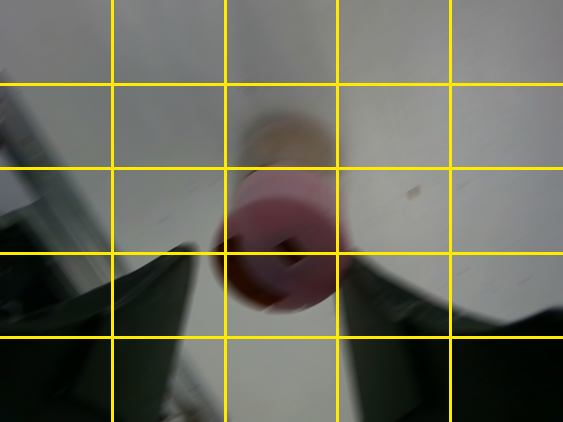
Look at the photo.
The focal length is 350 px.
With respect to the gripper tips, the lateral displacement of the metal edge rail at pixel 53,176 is 147 millimeters left.
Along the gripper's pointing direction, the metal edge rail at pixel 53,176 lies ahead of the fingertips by 85 millimeters.
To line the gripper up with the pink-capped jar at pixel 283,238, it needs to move 8 millimeters right.
